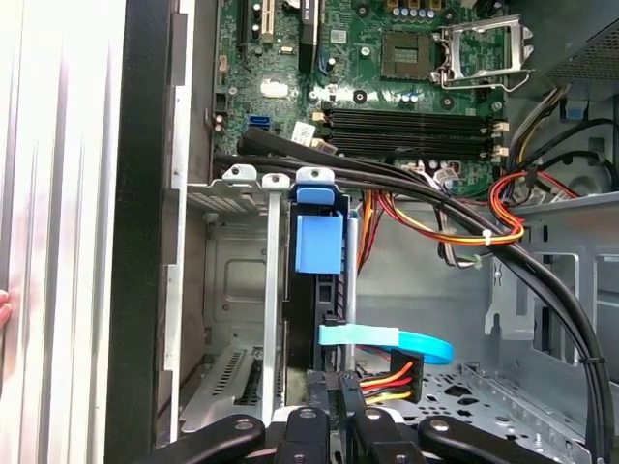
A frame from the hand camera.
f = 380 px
Question: What width must the gripper clear to close on the processor chip near [404, 60]? Use cm. A rough figure will do.
Answer: About 4 cm.

Question: Which is nearest the camera out of the motherboard near [336, 74] and the black connector near [400, 358]?
Answer: The black connector.

Question: Find the distance between the processor chip near [404, 60] and the camera. Use cm. A rough figure will do.
Answer: About 32 cm.

